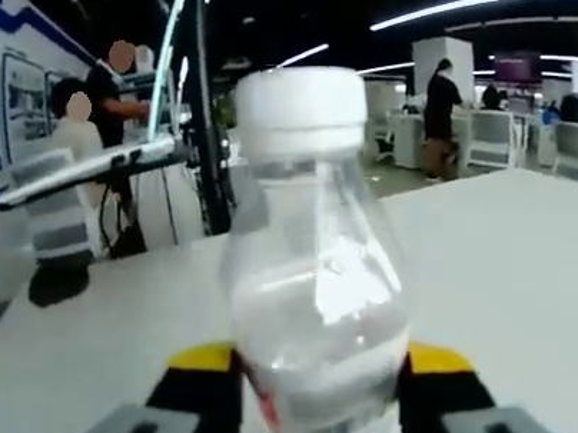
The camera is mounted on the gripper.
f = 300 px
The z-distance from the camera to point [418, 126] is 3402 millimeters.
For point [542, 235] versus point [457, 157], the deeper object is point [457, 157].
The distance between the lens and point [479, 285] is 245 millimeters.
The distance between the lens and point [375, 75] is 5008 millimeters.
